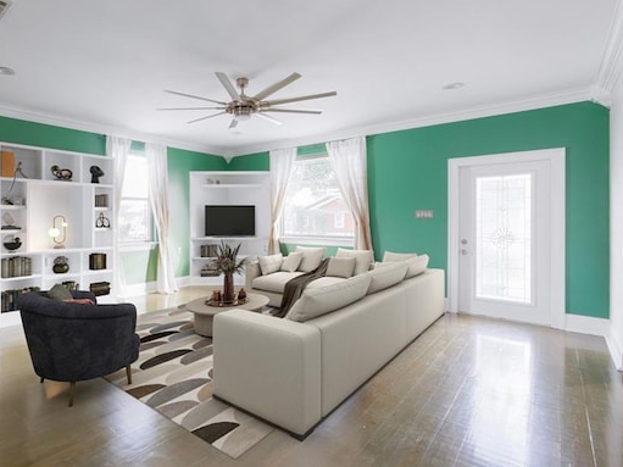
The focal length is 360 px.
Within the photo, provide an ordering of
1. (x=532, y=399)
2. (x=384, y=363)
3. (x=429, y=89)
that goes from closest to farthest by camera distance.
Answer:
(x=532, y=399)
(x=384, y=363)
(x=429, y=89)

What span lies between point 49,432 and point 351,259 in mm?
3829

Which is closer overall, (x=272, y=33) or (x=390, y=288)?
(x=272, y=33)

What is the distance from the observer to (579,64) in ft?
12.1

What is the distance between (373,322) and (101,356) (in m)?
2.12

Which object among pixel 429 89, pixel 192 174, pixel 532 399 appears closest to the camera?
pixel 532 399

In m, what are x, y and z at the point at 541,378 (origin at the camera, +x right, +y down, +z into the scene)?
(1.94, 1.22, 3.12)

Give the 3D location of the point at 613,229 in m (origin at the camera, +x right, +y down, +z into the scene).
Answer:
(3.20, -0.04, 3.96)

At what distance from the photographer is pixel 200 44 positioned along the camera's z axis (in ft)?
10.1

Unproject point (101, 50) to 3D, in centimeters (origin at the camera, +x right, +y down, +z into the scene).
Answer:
(-187, -163, 315)

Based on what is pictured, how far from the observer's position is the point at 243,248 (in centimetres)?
739

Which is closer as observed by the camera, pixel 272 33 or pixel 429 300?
pixel 272 33

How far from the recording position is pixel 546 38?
124 inches

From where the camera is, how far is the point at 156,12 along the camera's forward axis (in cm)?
260

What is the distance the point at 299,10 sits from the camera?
263 centimetres

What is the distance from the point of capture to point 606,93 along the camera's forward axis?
13.4 ft

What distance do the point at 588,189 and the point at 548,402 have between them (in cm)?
286

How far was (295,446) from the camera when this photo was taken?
2.15m

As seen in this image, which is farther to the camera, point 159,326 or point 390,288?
point 159,326

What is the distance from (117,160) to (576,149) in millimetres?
6506

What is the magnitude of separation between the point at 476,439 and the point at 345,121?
4.53 meters

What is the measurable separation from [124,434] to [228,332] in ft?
2.88

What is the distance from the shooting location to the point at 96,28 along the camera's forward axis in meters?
2.79
